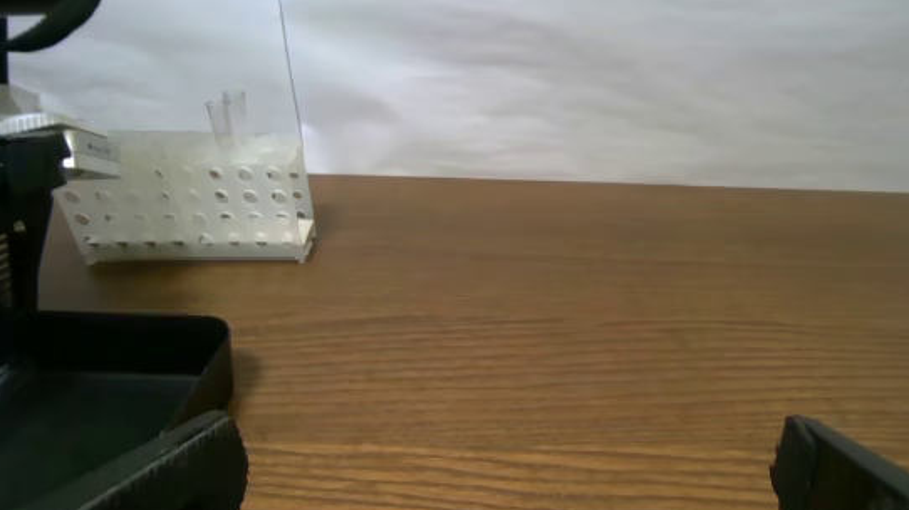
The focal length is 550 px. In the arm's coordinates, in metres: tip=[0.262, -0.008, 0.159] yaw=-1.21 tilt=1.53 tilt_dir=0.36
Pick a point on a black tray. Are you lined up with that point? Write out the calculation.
Black tray: pixel (113, 376)
Spot straight below the gripper: below the picture
Error right in the picture ≈ -0.245 m
Error up in the picture ≈ 0.187 m
Picture right, in the arm's axes = (cos(yaw), sin(yaw)) = (cos(-1.21), sin(-1.21)) = (0.353, -0.936)
Picture up, in the arm's axes = (-sin(yaw), cos(yaw)) = (0.936, 0.353)
Move = error right × picture right + error up × picture up = -0.245 × (0.353, -0.936) + 0.187 × (0.936, 0.353) = (0.089, 0.295) m
Target = tip + move = (0.262, -0.008) + (0.089, 0.295) = (0.351, 0.287) m
Length of the move = √(0.089² + 0.295²) = 0.308 m
Lined up (within 0.02 m)? 0.308 ≥ 0.02, so no
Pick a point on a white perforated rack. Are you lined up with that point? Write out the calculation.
White perforated rack: pixel (225, 208)
Spot straight below the gripper: below the picture
Error right in the picture ≈ -0.228 m
Error up in the picture ≈ 0.331 m
Picture right, in the arm's axes = (cos(yaw), sin(yaw)) = (cos(-1.21), sin(-1.21)) = (0.353, -0.936)
Picture up, in the arm's axes = (-sin(yaw), cos(yaw)) = (0.936, 0.353)
Move = error right × picture right + error up × picture up = -0.228 × (0.353, -0.936) + 0.331 × (0.936, 0.353) = (0.229, 0.330) m
Target = tip + move = (0.262, -0.008) + (0.229, 0.330) = (0.491, 0.322) m
Length of the move = √(0.229² + 0.330²) = 0.402 m
Lined up (within 0.02 m)? 0.402 ≥ 0.02, so no
